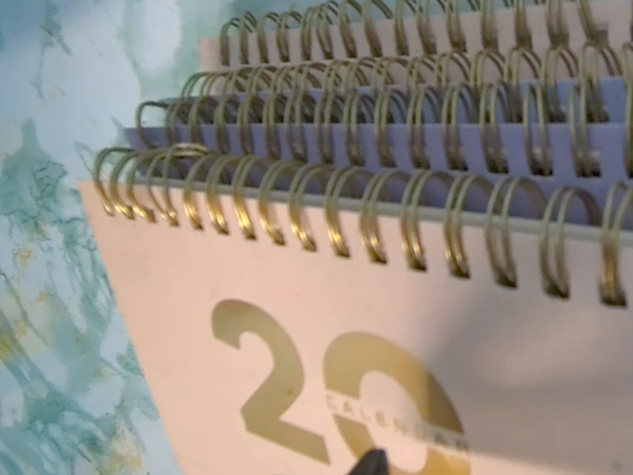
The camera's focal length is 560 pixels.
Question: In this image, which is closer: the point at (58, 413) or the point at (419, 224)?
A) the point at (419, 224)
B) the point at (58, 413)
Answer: A)

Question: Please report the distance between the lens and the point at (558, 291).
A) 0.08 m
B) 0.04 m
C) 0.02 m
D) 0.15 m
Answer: A)

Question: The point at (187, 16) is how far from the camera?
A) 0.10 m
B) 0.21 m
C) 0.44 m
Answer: B)

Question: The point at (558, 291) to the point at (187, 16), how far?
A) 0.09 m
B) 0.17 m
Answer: B)

